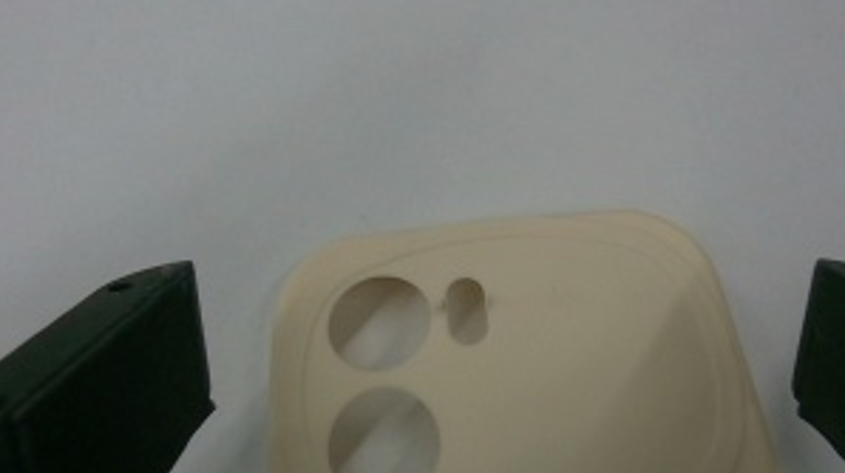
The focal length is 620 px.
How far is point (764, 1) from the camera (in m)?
0.159
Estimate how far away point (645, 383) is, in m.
0.102
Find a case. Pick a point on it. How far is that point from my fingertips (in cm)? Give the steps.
Where the fingertips would meet: at (506, 273), depth ≈ 11.2 cm
Case: at (517, 380), depth ≈ 10.3 cm
Ahead = object depth − fingertip depth = 10.3 − 11.2 = -0.9 cm
Right of the fingertips ≈ 0.1 cm
Down from the fingertips ≈ 1.8 cm
Straight-line distance = √(ahead² + right² + down²) = √((-0.9)² + 0.1² + 1.8²) = 2.0 cm
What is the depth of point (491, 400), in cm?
10.2
